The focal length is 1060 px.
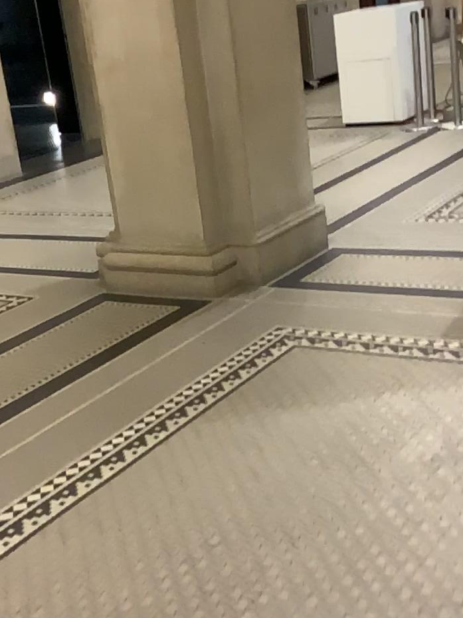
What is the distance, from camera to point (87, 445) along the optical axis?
368 centimetres

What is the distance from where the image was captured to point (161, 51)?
498 cm

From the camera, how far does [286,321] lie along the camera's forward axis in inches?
184

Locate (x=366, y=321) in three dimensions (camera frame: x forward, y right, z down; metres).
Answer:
(4.55, 0.58, 0.05)

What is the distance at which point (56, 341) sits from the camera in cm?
478

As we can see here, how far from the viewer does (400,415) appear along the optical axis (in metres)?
3.63

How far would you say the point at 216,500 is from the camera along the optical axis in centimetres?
320

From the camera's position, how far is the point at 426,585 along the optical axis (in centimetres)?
265

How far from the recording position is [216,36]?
16.2 feet

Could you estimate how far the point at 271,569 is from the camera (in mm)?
2798
